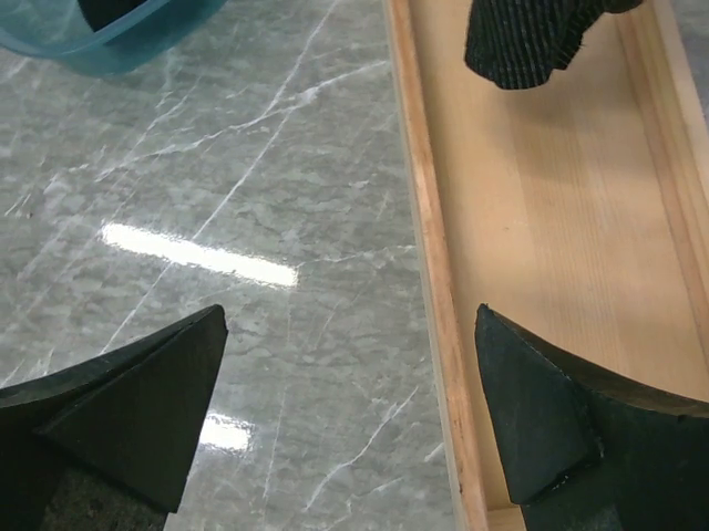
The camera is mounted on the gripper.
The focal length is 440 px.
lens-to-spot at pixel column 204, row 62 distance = 424 millimeters
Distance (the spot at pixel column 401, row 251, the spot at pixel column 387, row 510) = 210 millimeters
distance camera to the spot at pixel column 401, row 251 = 381 millimeters
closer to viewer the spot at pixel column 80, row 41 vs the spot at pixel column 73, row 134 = The spot at pixel column 80, row 41
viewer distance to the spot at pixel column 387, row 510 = 340 millimeters
